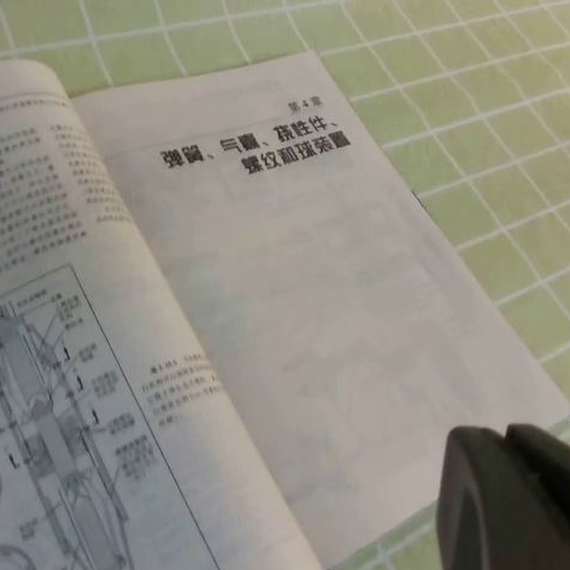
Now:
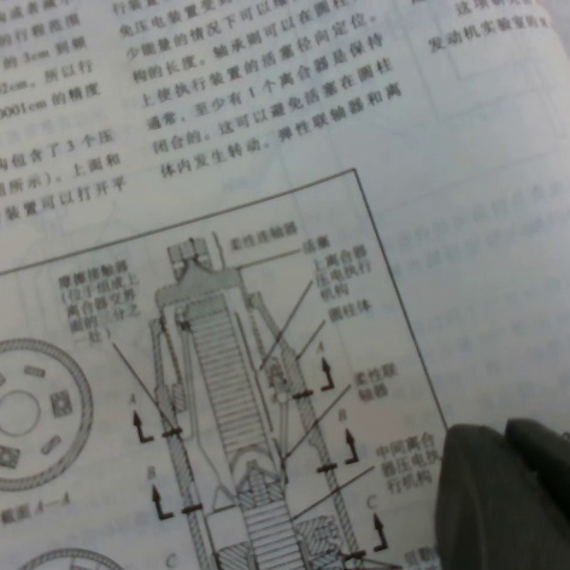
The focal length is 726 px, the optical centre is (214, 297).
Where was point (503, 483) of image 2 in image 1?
on the gripper
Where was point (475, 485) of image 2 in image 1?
on the gripper
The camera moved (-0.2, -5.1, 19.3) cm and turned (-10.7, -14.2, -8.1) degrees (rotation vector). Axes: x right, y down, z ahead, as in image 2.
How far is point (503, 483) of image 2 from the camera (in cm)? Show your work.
In image 1: it moves with the camera, so can't triangulate
Depth by eye ≈ 9.0 cm
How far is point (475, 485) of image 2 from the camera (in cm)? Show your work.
In image 1: it moves with the camera, so can't triangulate
Depth by eye ≈ 9.2 cm
